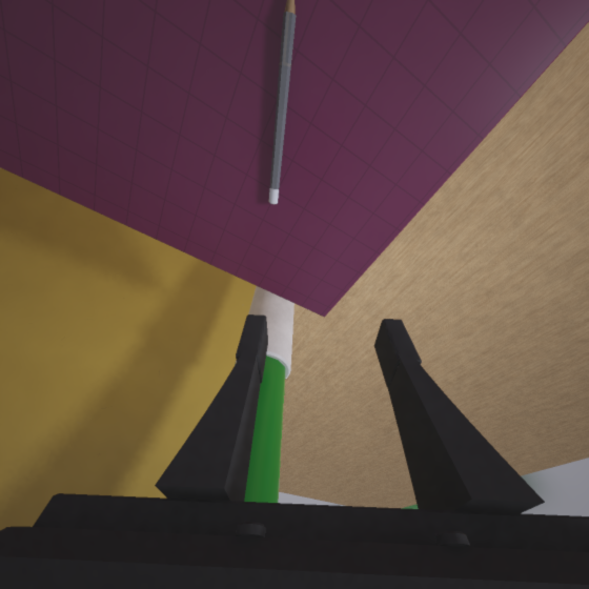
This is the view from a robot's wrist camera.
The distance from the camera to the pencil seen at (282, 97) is 18.5 cm.
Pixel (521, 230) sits 117.4 cm from the camera.
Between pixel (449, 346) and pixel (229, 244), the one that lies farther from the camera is pixel (449, 346).
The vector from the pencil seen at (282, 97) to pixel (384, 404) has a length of 246.8 cm.
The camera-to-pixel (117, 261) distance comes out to 64.1 cm.
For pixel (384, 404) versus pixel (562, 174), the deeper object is pixel (384, 404).
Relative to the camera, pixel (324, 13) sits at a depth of 16.4 cm.
